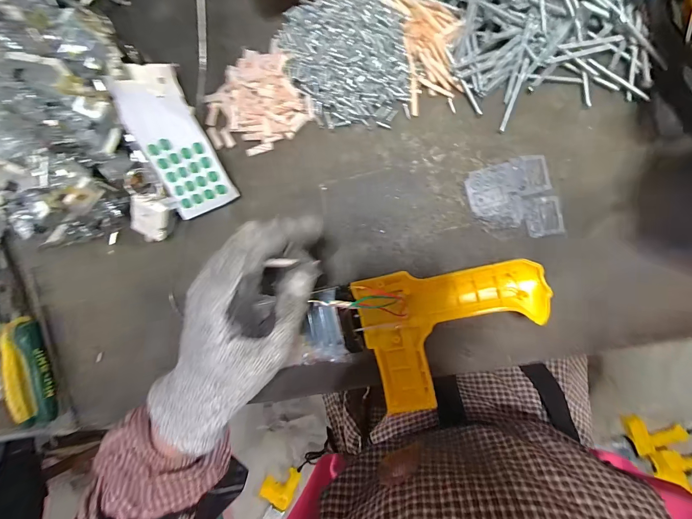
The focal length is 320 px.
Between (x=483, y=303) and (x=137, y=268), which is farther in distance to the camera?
(x=137, y=268)

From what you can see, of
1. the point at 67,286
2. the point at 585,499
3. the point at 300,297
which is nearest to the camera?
the point at 300,297

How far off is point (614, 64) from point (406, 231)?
0.214 metres

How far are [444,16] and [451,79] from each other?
0.050m

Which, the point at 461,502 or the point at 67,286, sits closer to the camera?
the point at 461,502

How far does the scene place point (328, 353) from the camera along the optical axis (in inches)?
10.79

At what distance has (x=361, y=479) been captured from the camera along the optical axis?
1.043 feet

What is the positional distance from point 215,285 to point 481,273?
20.2cm

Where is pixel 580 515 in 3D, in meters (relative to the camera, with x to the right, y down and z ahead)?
(0.162, 0.176, 0.221)

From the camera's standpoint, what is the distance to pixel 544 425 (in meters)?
0.334

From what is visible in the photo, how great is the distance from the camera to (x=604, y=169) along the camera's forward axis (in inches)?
10.74

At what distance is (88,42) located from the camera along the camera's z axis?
0.267 metres

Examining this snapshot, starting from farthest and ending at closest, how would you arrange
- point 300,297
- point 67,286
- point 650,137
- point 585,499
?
point 67,286
point 650,137
point 585,499
point 300,297

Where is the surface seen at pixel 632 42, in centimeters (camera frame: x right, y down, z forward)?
(22.7, -17.2, 25.4)

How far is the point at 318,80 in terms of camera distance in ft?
0.959

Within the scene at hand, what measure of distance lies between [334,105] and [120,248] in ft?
0.847

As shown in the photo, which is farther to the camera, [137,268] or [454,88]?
[137,268]

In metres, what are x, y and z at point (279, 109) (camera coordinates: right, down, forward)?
(-0.061, -0.139, 0.296)

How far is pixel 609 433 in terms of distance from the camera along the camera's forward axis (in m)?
0.982

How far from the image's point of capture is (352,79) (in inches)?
11.30

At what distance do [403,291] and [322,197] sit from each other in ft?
0.379

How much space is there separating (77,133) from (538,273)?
38.9 centimetres

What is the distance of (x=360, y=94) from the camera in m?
0.290
